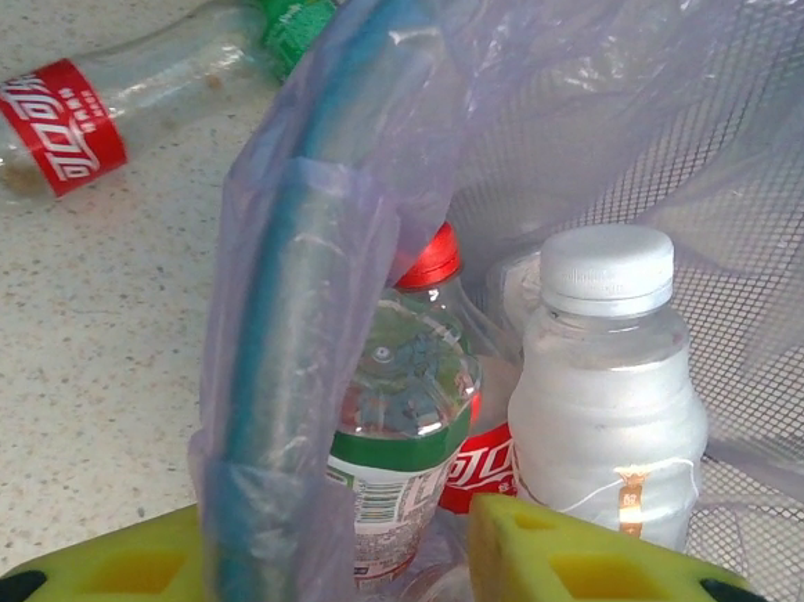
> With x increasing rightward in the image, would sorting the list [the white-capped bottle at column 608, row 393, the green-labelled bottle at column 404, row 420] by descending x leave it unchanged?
yes
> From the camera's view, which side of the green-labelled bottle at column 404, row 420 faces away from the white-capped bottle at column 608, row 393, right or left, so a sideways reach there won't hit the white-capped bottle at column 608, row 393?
left
